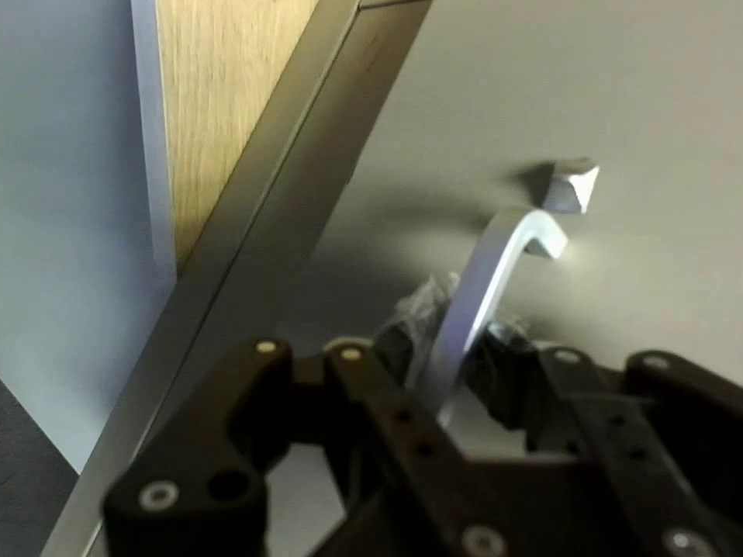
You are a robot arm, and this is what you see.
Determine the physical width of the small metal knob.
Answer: 1.3 cm.
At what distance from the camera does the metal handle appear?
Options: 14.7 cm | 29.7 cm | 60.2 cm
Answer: 14.7 cm
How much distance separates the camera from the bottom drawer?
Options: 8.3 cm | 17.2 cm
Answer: 17.2 cm
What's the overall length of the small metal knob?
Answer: 2.0 cm.
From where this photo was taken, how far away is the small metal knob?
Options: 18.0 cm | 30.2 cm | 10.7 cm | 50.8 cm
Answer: 18.0 cm
